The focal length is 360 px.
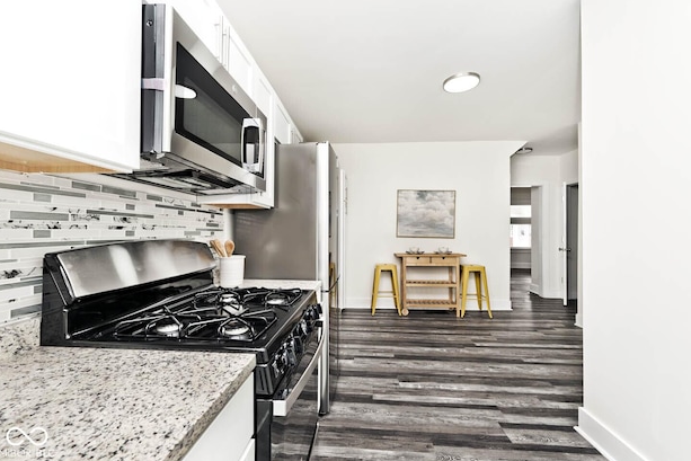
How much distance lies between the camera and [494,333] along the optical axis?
3.95m

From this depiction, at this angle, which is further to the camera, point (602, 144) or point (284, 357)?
point (602, 144)

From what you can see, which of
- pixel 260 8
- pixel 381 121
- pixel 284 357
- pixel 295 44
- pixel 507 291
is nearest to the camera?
pixel 284 357

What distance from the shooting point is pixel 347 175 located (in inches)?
209

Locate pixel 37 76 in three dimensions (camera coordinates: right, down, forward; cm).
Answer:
(-54, -27, 63)

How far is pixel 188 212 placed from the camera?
185 centimetres

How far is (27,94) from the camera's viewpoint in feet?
2.01

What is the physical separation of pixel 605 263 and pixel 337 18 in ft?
6.44

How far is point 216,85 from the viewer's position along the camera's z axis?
1278mm

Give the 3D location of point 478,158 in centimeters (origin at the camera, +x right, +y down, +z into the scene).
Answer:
(189, -103, 510)

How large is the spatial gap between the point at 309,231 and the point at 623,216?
5.28ft

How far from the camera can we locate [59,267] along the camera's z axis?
1002 mm

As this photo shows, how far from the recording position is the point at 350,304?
17.1 ft

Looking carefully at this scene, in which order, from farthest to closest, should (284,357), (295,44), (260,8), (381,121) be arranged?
(381,121), (295,44), (260,8), (284,357)

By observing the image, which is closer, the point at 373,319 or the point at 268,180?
the point at 268,180

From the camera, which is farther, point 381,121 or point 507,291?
point 507,291

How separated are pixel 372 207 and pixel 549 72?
2.87 meters

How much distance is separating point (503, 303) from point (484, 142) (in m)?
2.29

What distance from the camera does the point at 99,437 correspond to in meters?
0.53

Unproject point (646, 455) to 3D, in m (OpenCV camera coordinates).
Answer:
(1.27, 0.95, 1.52)

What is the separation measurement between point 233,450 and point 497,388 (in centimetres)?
230

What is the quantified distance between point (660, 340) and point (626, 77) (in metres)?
1.16

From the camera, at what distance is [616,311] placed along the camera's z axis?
1.70m
